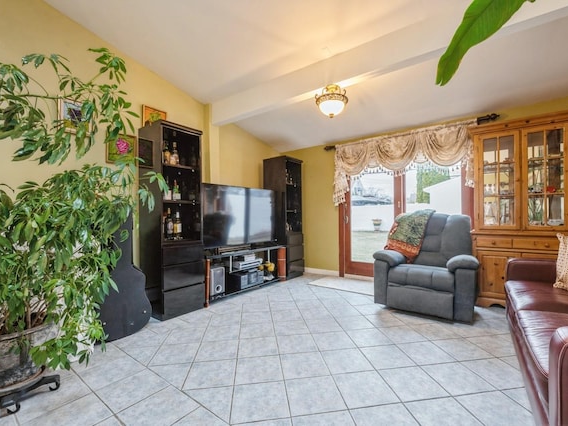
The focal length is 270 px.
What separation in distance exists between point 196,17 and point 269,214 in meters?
2.53

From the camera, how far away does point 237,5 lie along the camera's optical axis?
2.27 m

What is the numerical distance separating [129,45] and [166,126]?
0.90 m

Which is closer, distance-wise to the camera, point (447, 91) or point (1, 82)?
point (1, 82)

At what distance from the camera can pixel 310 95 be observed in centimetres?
297

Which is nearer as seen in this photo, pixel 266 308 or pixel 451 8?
pixel 451 8

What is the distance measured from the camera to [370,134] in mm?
4042

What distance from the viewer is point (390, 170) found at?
3850 mm

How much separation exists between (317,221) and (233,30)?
3007mm

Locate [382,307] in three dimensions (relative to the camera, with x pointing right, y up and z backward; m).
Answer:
(1.09, -1.04, -2.96)

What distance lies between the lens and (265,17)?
234 cm

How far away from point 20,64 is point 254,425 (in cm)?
323

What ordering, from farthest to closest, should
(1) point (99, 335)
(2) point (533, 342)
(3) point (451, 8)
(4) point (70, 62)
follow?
1. (4) point (70, 62)
2. (3) point (451, 8)
3. (1) point (99, 335)
4. (2) point (533, 342)

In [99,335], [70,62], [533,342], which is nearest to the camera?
[533,342]

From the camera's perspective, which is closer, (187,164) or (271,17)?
(271,17)

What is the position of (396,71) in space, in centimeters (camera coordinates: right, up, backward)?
(116, 145, -275)

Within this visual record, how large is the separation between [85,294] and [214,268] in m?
1.85

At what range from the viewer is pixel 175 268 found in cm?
292

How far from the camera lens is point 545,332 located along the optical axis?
1.31 m

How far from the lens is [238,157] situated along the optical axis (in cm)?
429

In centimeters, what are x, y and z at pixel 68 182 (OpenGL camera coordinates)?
(-109, 15, -143)

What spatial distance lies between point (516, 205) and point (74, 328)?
3772 mm

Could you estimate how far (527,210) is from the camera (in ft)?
8.81
